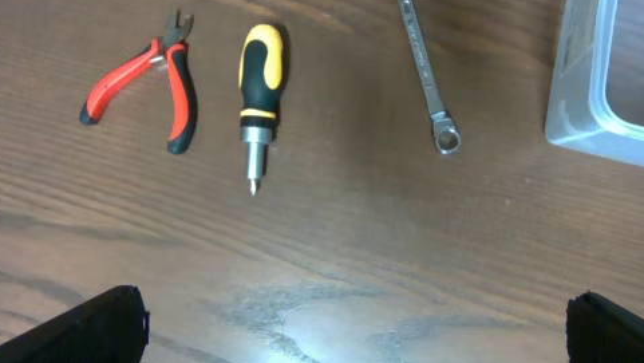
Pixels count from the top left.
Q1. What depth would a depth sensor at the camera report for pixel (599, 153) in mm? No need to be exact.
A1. 289 millimeters

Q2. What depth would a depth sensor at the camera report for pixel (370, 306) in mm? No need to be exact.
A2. 304 millimeters

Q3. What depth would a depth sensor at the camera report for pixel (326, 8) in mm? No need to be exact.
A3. 330 millimeters

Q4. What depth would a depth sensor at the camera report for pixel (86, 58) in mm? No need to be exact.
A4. 346 millimeters

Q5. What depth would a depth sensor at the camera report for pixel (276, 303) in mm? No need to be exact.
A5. 311 millimeters

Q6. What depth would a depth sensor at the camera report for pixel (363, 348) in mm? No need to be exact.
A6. 302 millimeters

